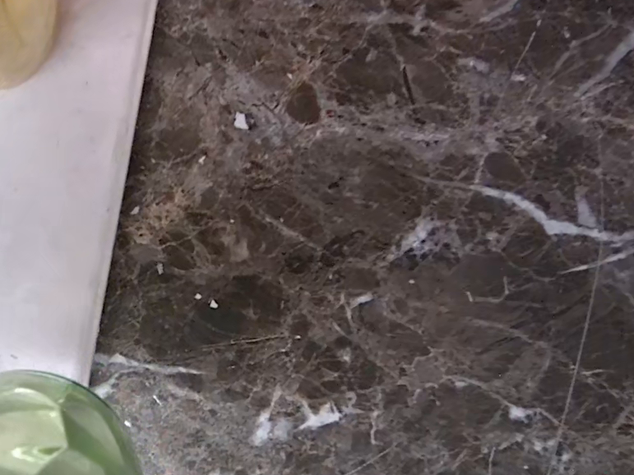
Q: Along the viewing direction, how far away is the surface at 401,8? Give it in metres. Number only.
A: 0.289
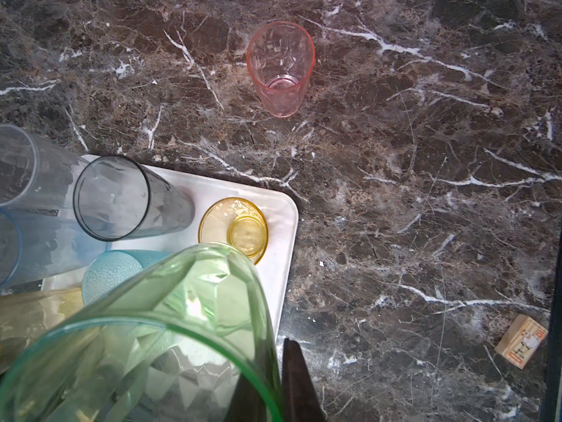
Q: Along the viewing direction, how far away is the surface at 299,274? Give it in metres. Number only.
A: 0.358
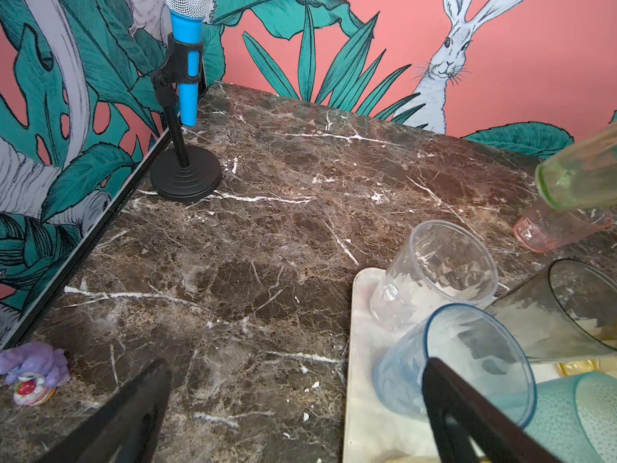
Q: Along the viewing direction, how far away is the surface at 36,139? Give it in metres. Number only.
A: 0.287
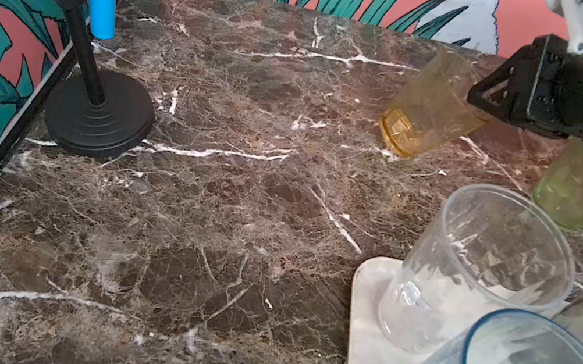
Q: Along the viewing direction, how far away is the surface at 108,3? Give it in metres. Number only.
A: 0.355
